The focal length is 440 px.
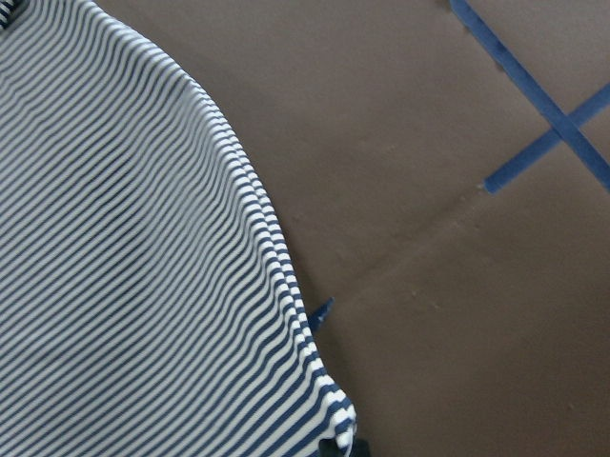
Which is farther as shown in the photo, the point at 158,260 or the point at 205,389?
the point at 158,260

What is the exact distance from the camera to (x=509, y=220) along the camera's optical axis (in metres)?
0.267

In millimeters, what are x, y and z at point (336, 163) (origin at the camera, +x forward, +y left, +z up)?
(284, -20, 41)

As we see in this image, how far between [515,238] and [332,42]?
0.170m

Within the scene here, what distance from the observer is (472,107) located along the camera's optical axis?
10.80 inches

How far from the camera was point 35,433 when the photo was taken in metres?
0.262

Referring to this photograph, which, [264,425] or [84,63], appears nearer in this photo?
[264,425]

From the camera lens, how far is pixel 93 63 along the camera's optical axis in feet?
0.925

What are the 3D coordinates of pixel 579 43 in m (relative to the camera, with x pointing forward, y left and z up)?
(0.267, -0.167, 0.112)

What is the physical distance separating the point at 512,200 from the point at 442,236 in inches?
1.83

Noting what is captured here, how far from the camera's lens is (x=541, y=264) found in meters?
0.263

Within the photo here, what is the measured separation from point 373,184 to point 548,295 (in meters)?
0.123

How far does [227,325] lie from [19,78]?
0.717ft

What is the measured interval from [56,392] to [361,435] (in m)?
0.187

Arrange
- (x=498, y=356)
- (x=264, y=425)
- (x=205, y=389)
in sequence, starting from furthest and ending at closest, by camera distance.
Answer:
1. (x=498, y=356)
2. (x=205, y=389)
3. (x=264, y=425)

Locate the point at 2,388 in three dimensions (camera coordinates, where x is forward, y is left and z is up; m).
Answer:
(0.268, 0.186, -0.099)

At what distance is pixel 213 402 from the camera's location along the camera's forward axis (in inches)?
9.23

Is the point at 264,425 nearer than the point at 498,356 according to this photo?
Yes

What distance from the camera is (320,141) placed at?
0.941 ft

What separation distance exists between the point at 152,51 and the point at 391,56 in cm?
15.0

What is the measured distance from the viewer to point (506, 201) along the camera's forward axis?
0.268m

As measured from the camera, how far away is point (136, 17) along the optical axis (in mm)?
310

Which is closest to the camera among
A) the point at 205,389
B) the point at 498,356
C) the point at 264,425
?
the point at 264,425
